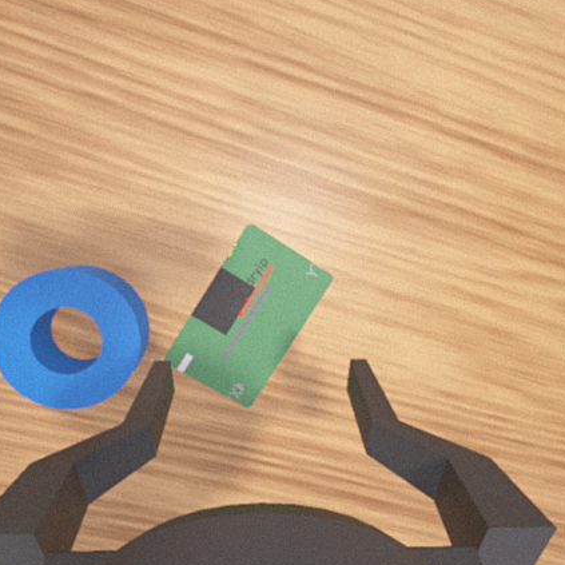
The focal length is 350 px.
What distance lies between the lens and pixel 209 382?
0.19 meters

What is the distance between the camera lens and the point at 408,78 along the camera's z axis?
0.586ft

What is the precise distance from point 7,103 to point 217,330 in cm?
14.7

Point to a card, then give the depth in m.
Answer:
(249,317), 0.186 m

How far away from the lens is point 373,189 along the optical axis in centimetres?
18.5

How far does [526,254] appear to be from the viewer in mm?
202

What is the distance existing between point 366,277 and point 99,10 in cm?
18.3

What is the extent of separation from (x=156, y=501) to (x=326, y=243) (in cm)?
16.9

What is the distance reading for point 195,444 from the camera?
0.635ft

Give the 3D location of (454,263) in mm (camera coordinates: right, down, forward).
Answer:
(93, -11, 197)

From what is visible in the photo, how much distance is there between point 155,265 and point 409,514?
0.20 meters

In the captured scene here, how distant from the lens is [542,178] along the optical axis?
0.644 ft

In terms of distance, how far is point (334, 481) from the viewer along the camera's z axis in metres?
0.21

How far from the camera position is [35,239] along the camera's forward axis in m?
0.17

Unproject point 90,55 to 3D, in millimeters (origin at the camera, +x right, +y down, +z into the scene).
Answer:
(-90, -107, 157)
